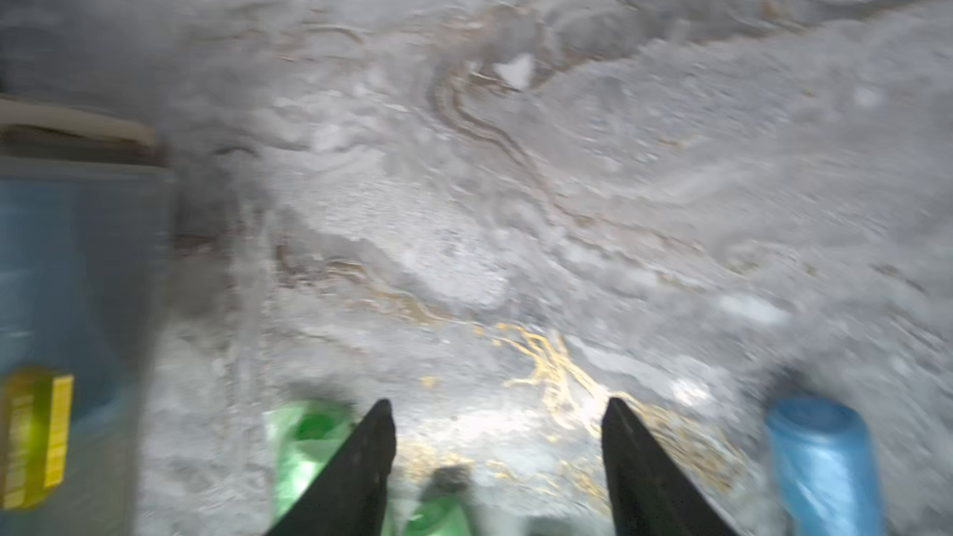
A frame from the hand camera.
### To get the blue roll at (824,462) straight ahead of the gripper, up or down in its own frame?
Down.

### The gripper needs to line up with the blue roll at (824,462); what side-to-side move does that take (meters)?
0.144 meters right.

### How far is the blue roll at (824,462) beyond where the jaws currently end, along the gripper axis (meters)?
Roughly 0.037 meters.

